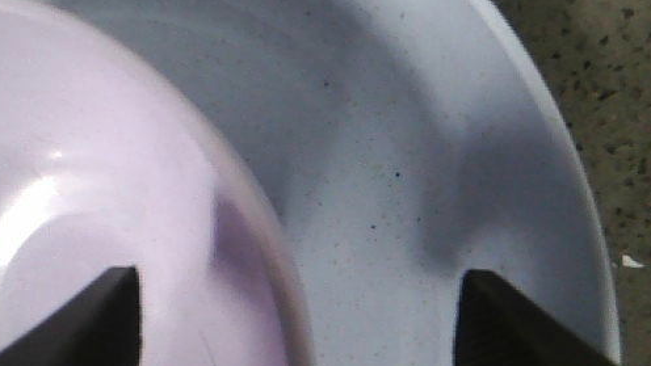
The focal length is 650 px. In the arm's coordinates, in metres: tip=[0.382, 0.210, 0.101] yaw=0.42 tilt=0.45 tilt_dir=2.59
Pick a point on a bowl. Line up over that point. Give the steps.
Bowl: pixel (47, 162)
Where the gripper would land: (304, 317)
Gap right in the picture ≈ -0.065 m
Gap up in the picture ≈ 0.027 m
Picture right, in the arm's axes = (cos(yaw), sin(yaw)) = (cos(0.42), sin(0.42)) = (0.913, 0.408)
Picture up, in the arm's axes = (-sin(yaw), cos(yaw)) = (-0.408, 0.913)
Move = gap right · picture right + gap up · picture up = -0.065 · (0.913, 0.408) + 0.027 · (-0.408, 0.913) = (-0.070, -0.002) m
New position = tip + move = (0.382, 0.210) + (-0.070, -0.002) = (0.312, 0.208) m
Distance to move = √((-0.070)² + (-0.002)²) = 0.070 m
Already lined up (within 0.02 m)? 0.070 ≥ 0.02, so no
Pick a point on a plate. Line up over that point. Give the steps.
Plate: pixel (389, 112)
Where the gripper would land: (304, 317)
Gap right in the picture ≈ 0.013 m
Gap up in the picture ≈ 0.039 m
Picture right, in the arm's axes = (cos(yaw), sin(yaw)) = (cos(0.42), sin(0.42)) = (0.913, 0.408)
Picture up, in the arm's axes = (-sin(yaw), cos(yaw)) = (-0.408, 0.913)
Move = gap right · picture right + gap up · picture up = 0.013 · (0.913, 0.408) + 0.039 · (-0.408, 0.913) = (-0.004, 0.041) m
New position = tip + move = (0.382, 0.210) + (-0.004, 0.041) = (0.378, 0.251) m
Distance to move = √((-0.004)² + 0.041²) = 0.041 m
Already lined up (within 0.02 m)? 0.041 ≥ 0.02, so no
